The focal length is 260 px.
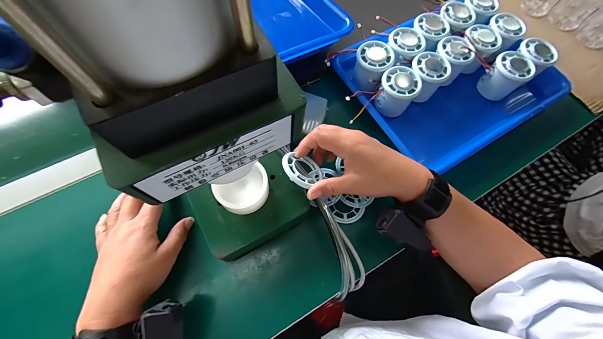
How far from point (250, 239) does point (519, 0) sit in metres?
0.703

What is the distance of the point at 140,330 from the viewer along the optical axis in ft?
0.788

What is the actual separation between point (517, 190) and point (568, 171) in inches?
4.18

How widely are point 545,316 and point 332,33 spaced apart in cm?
42.4

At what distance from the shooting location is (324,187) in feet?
0.959

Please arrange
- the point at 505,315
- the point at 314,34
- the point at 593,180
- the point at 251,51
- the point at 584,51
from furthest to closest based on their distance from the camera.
the point at 593,180, the point at 584,51, the point at 314,34, the point at 505,315, the point at 251,51

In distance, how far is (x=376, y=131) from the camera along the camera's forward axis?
0.403 meters

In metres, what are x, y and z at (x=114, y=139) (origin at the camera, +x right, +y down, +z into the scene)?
(-0.074, -0.012, 0.102)

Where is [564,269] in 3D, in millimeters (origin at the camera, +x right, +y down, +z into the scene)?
(279, 106, 275)

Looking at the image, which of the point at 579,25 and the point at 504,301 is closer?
the point at 504,301

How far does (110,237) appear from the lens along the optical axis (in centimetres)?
28.9

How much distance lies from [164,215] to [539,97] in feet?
2.127

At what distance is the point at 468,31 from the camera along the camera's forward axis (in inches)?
16.46

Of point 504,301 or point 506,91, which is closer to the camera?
point 504,301

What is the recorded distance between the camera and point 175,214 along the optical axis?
351 millimetres

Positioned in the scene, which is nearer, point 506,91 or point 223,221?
point 223,221

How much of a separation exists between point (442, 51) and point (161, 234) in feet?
1.562

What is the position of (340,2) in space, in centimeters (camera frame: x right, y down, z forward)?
(8.3, -35.6, 55.5)

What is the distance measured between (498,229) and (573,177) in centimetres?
48.4

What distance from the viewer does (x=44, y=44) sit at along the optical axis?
68 mm

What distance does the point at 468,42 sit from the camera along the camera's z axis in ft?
1.331

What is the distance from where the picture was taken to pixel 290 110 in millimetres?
127

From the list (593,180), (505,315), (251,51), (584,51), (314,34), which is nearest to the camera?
(251,51)
